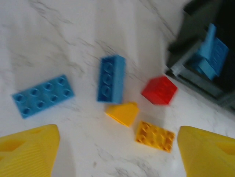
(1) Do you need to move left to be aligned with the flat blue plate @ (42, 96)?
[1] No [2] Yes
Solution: 2
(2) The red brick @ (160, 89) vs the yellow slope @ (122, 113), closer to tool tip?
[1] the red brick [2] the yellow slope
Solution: 2
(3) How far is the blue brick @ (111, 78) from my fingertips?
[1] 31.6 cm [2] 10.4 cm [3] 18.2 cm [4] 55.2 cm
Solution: 2
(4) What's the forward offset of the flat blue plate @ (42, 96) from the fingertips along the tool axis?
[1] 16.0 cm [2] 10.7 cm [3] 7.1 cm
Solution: 3
